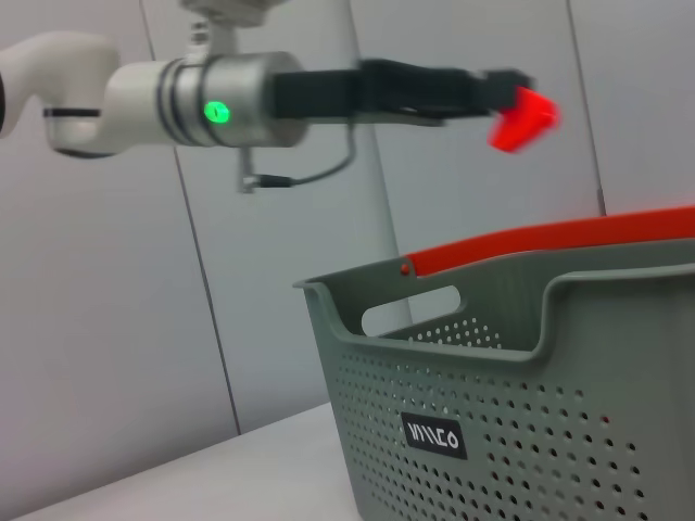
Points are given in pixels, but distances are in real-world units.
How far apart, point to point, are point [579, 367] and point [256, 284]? 63.1 cm
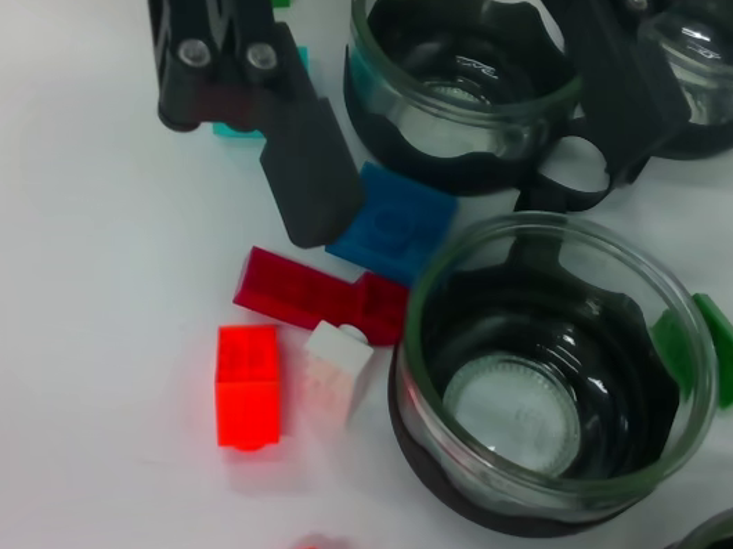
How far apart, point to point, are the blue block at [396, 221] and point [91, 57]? 12.2 cm
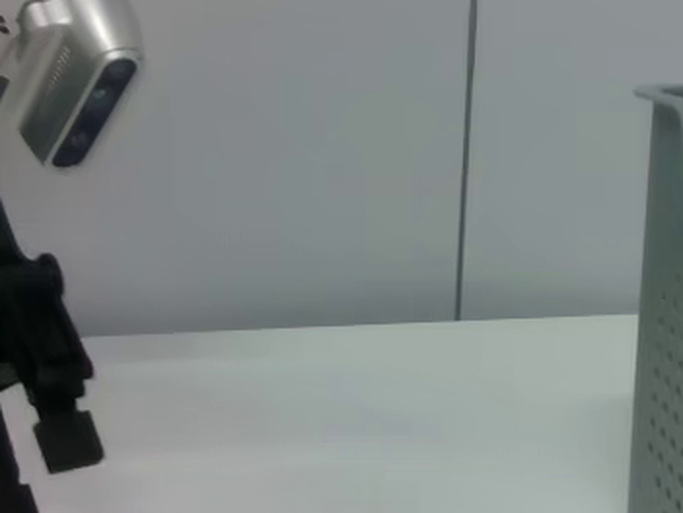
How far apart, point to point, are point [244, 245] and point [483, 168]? 17.6 cm
